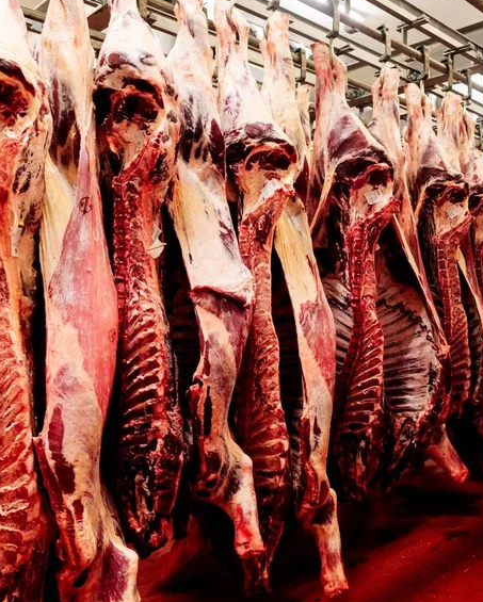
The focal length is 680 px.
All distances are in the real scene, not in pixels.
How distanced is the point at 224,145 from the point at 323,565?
1.30 meters

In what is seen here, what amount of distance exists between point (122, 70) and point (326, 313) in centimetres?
94

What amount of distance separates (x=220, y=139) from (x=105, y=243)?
53cm

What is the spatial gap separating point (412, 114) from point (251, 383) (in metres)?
1.64

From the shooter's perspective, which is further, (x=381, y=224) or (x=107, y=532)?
(x=381, y=224)

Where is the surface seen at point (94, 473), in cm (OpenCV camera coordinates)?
(-32, 38, 148)

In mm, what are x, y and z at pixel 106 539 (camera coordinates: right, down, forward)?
(-302, 533, 1506)

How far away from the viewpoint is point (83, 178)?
1.60 metres

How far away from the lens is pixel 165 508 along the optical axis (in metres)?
1.66

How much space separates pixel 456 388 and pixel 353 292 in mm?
868

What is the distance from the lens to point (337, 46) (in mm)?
6432

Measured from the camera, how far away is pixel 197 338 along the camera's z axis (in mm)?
1975

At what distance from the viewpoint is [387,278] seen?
8.64 feet

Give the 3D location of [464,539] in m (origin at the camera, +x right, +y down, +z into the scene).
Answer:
(0.95, 1.02, 2.89)

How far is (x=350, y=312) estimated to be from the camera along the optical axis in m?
2.44

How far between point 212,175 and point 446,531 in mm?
2000

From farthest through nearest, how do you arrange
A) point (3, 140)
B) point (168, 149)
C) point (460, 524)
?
1. point (460, 524)
2. point (168, 149)
3. point (3, 140)

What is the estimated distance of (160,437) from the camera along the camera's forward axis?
5.31ft

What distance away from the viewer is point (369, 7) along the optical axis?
581 cm

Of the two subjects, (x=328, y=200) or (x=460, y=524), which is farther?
(x=460, y=524)

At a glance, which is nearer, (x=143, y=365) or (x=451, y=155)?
(x=143, y=365)

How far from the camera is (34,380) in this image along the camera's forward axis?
155cm

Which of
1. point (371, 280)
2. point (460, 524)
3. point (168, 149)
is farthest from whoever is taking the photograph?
point (460, 524)
